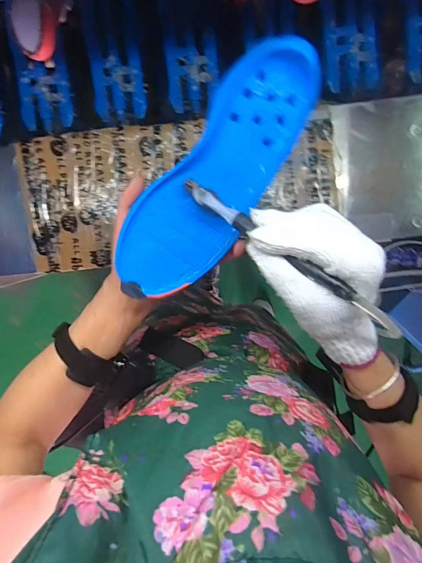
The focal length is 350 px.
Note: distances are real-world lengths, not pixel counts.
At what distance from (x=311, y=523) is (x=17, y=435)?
294 mm

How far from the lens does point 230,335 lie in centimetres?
43.5

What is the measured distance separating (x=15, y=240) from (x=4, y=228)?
1.66 inches

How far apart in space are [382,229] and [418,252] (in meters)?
0.116

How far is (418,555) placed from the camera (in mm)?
200

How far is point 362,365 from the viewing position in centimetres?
31.1

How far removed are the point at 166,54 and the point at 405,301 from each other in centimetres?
100.4

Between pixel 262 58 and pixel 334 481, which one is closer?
pixel 334 481

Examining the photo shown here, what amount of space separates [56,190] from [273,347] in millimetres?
481

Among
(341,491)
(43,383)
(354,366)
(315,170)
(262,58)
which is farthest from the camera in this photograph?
(315,170)

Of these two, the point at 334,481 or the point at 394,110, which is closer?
the point at 334,481

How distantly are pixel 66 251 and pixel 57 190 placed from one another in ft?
0.365

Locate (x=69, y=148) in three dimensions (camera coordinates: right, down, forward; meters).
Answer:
(-0.253, -0.237, 0.629)

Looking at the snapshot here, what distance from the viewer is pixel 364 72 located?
0.641 meters

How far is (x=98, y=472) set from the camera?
0.219m

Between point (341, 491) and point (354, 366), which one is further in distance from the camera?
point (354, 366)

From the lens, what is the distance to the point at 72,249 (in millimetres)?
660

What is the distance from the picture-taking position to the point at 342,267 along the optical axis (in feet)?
0.858

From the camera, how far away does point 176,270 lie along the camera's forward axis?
340 mm

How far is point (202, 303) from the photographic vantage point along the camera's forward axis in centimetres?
73.2

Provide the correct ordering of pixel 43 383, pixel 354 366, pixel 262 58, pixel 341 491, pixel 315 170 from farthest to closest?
pixel 315 170 → pixel 43 383 → pixel 354 366 → pixel 262 58 → pixel 341 491

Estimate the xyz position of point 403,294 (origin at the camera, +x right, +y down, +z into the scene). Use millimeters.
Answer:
(626, 44, 1149)

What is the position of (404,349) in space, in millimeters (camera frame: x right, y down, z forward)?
(765, 269, 1398)
